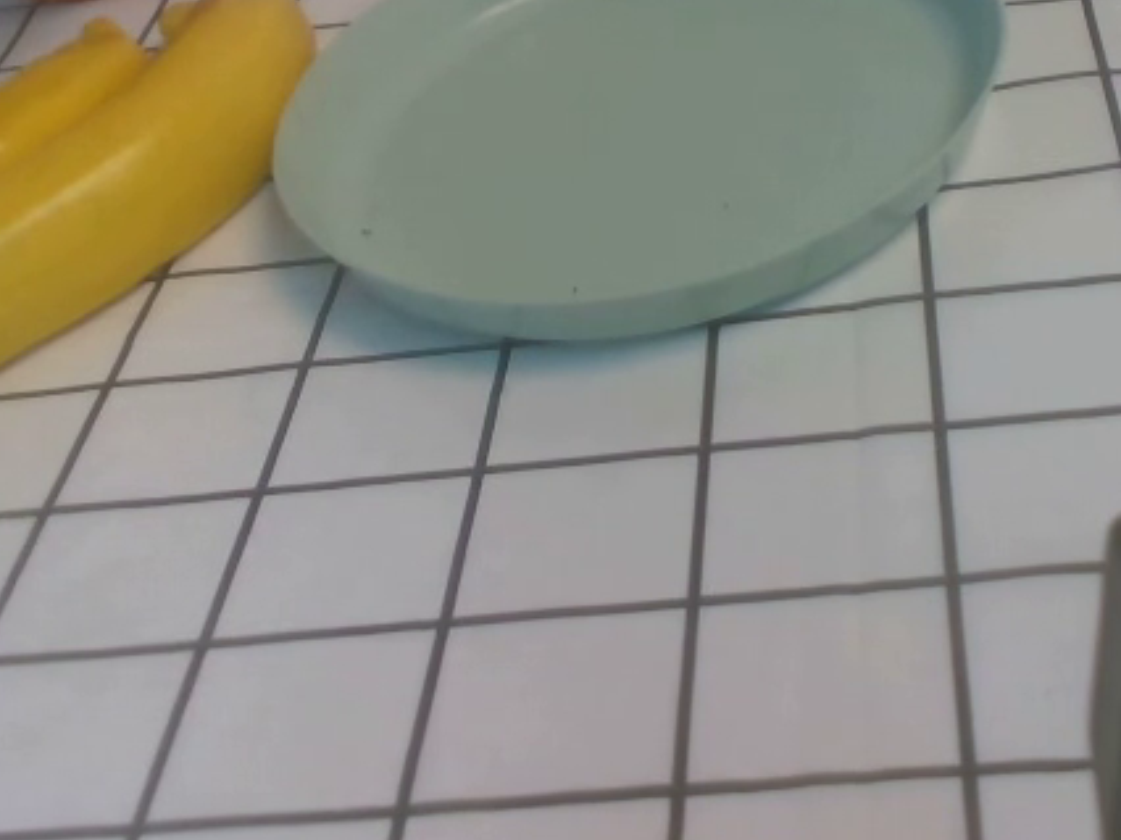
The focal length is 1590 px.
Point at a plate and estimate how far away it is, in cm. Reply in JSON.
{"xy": [643, 117], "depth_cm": 43.5}
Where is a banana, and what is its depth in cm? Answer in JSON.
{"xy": [64, 230], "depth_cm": 39.3}
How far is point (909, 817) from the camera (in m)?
0.26
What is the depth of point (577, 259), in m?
0.39
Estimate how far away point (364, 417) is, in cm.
36.6
